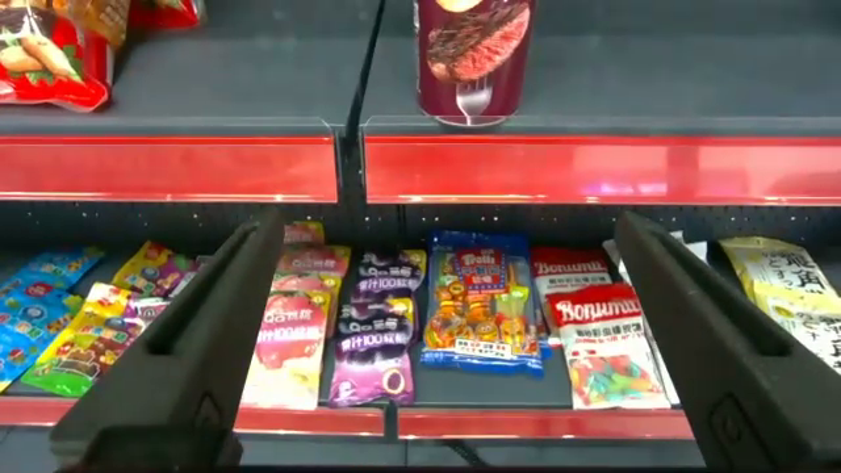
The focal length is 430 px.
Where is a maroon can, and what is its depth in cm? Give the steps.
Pixel: (475, 59)
Endpoints: (418, 63), (526, 63)
Apparent size = 526 - 418 = 108 px
Actual size ≈ 6.1 cm
Depth = focal length · actual size / apparent size = 430 · 6.1 / 108 = 24.3 cm
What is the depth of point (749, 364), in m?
0.080
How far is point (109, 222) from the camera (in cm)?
76.2
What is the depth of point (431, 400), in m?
0.571
